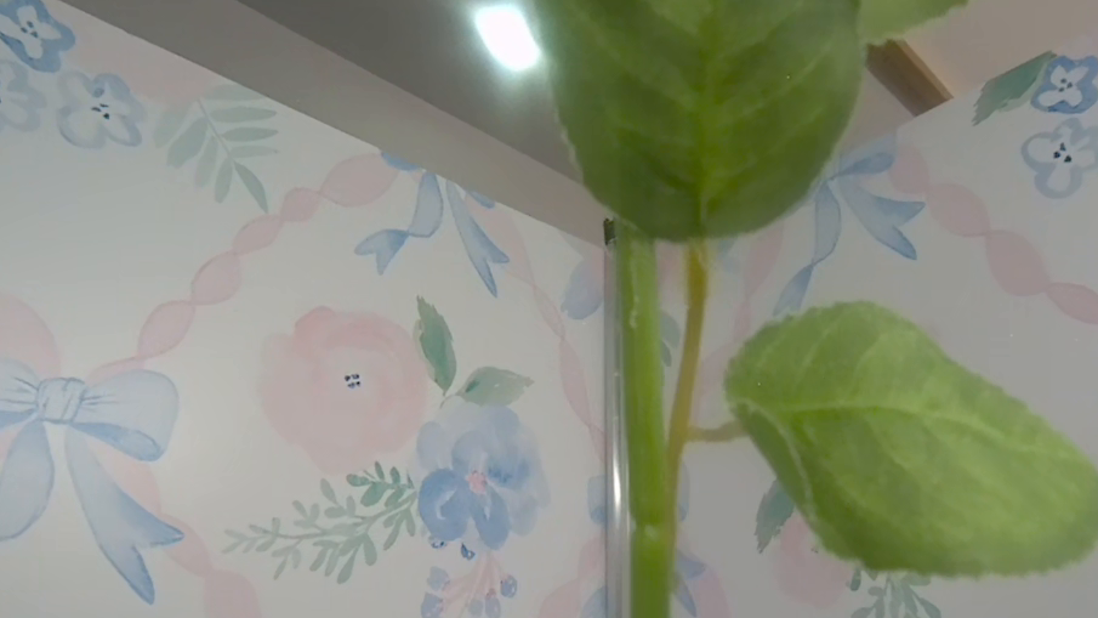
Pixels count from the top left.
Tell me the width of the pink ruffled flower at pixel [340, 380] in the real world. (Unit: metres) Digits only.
0.140

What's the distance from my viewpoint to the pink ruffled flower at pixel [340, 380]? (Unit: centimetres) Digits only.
70.5

